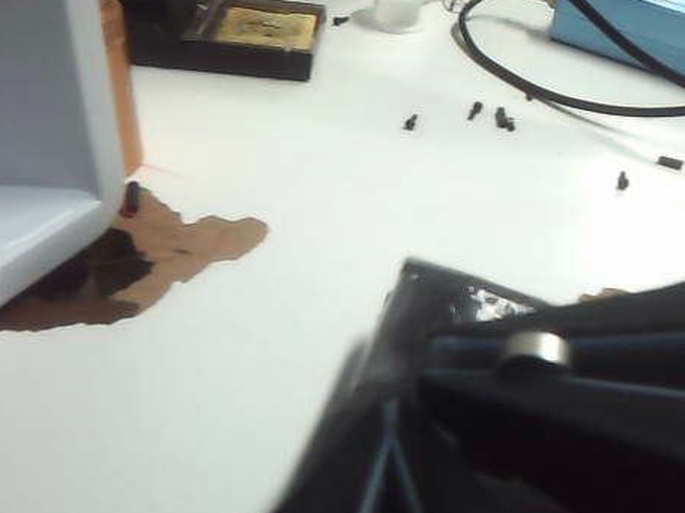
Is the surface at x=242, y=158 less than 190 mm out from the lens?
No.
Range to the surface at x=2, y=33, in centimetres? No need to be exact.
20 cm.
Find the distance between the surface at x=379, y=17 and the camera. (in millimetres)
426 mm.
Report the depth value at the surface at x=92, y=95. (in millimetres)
221 mm.
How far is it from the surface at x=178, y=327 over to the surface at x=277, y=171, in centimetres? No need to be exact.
10 cm.
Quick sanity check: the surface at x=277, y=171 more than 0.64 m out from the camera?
No.
